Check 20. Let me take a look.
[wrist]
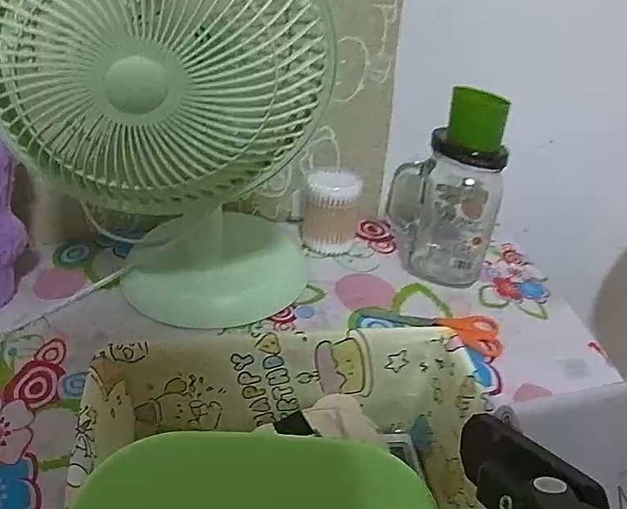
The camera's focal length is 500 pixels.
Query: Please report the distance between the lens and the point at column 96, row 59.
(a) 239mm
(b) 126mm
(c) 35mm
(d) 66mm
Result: a
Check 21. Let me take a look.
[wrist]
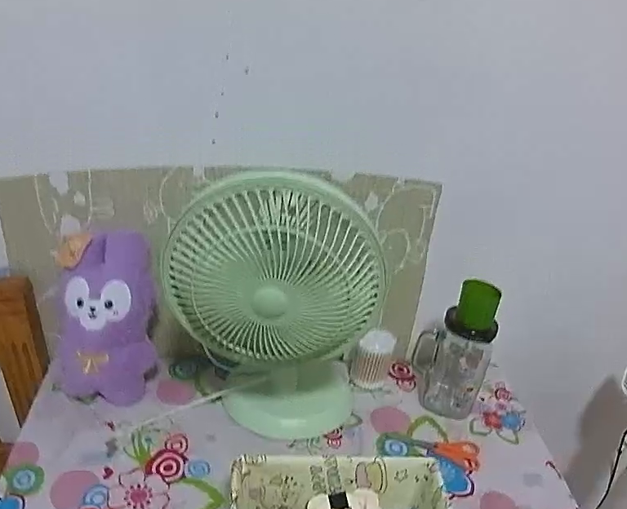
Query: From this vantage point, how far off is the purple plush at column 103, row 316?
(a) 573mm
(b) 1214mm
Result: a
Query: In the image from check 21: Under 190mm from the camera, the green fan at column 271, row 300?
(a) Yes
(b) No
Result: b
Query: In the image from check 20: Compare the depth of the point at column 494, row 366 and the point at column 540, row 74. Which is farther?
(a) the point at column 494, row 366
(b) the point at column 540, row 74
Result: b
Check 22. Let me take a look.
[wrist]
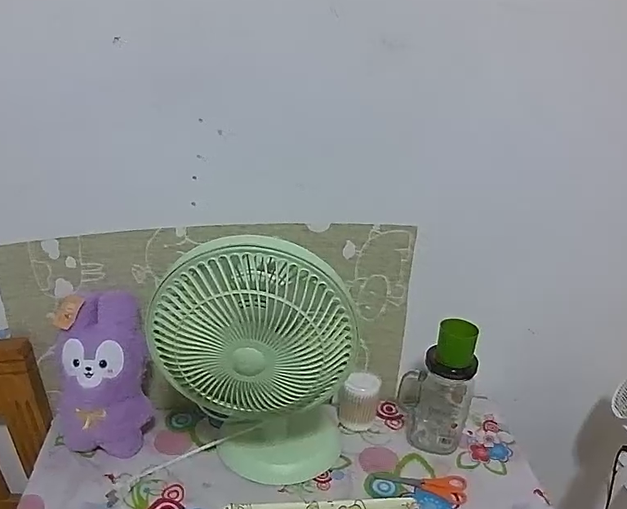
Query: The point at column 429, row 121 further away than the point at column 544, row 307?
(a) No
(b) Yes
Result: a
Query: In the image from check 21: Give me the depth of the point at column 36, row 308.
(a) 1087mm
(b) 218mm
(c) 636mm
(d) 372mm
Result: c
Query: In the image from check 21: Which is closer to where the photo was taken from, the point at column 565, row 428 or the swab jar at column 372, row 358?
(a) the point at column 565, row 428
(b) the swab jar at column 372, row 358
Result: b
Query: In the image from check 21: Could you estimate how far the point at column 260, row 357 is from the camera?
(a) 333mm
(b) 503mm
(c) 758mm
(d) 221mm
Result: b
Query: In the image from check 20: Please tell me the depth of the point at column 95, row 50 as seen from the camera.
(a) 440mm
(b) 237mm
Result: b
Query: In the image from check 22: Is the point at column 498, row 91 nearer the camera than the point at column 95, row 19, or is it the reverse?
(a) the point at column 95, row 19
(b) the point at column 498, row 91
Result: a
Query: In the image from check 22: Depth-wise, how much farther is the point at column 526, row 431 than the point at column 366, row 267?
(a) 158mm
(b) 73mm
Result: a
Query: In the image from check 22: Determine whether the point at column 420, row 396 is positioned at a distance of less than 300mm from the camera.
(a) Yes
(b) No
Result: b
